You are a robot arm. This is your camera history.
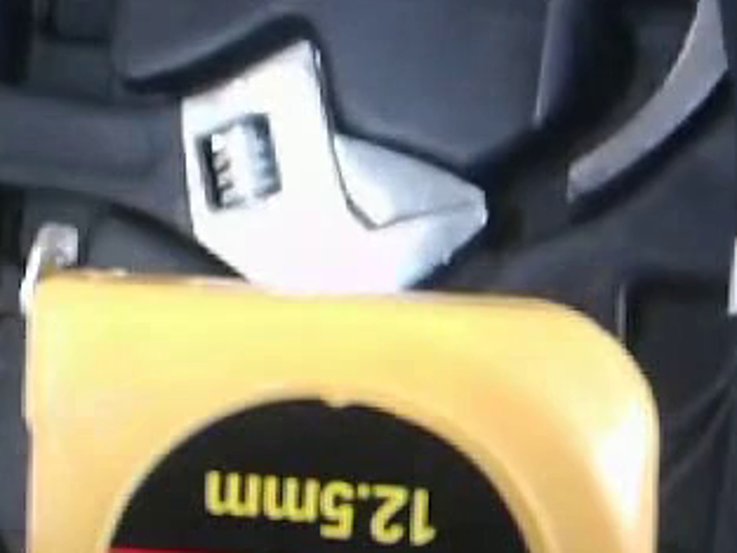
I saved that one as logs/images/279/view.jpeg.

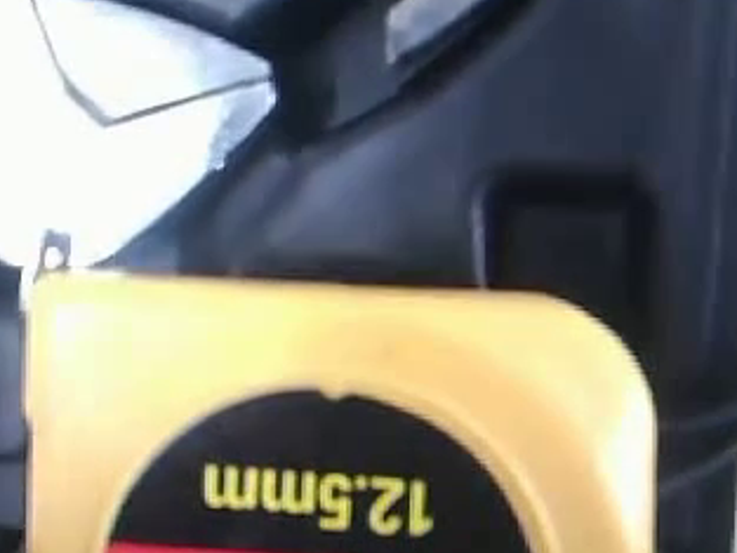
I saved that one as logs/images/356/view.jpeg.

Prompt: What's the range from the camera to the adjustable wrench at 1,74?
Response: ~14.3 cm

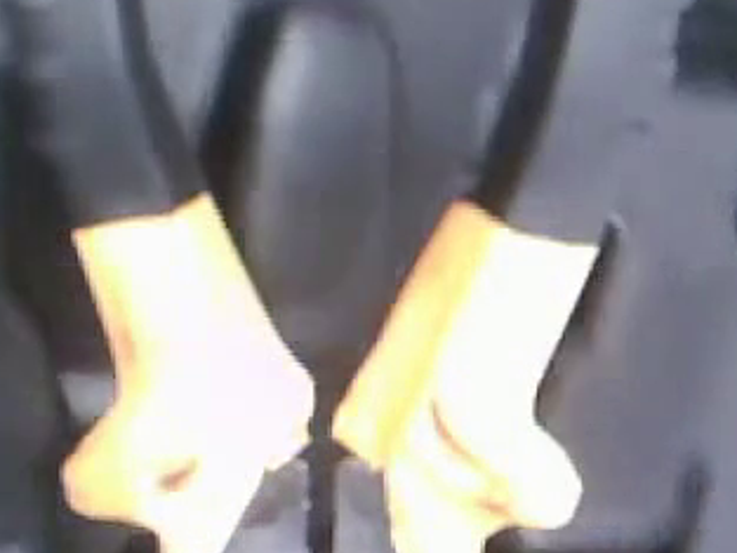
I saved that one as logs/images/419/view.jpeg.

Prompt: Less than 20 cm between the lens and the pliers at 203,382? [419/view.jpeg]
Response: yes

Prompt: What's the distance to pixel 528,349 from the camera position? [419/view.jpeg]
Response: ~9.4 cm

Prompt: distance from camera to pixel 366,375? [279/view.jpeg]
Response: ~10.4 cm

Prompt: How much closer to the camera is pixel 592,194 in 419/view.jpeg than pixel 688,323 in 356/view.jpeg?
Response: 3.5 cm

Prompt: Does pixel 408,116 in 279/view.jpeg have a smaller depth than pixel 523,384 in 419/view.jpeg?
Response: no

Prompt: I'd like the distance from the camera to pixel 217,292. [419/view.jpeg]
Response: ~9.3 cm

